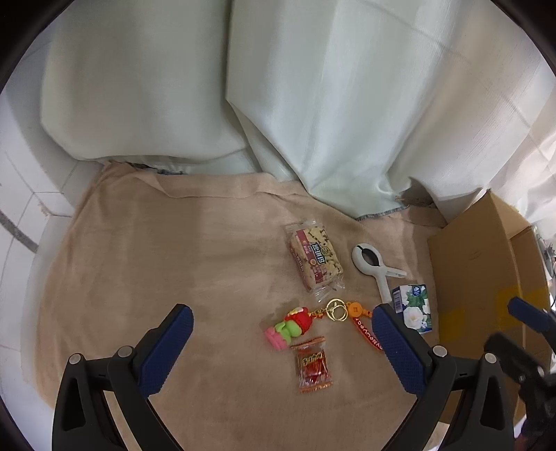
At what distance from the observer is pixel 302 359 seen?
0.215 metres

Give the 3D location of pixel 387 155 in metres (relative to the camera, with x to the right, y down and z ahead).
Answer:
(0.165, -0.134, 0.283)

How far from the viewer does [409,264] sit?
295mm

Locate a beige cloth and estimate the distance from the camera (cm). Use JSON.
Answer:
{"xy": [174, 260], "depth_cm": 24.7}

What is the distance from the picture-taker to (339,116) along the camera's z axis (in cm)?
21.6

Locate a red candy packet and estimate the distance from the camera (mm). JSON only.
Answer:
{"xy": [313, 367], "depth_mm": 209}

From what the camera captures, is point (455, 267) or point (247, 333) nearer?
point (247, 333)

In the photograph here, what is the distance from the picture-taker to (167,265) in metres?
0.242

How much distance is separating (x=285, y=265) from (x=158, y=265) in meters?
0.164

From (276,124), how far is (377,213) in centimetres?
21.9

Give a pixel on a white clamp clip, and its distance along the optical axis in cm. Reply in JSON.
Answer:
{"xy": [373, 265], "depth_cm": 27.4}

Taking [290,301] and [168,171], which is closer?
[290,301]

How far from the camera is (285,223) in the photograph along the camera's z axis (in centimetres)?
29.2

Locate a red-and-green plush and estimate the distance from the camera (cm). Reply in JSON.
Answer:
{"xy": [291, 324], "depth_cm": 21.3}

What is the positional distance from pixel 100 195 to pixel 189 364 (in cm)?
30.4

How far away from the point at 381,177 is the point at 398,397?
348mm

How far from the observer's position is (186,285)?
235 mm

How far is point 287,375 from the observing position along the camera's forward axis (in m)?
0.206

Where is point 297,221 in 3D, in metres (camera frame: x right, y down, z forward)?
(0.022, -0.028, 0.295)

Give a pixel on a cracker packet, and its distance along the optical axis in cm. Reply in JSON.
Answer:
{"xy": [314, 258], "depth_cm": 24.0}

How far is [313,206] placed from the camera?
1.015 feet

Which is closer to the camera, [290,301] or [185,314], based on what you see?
[185,314]

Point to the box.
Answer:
[479,263]
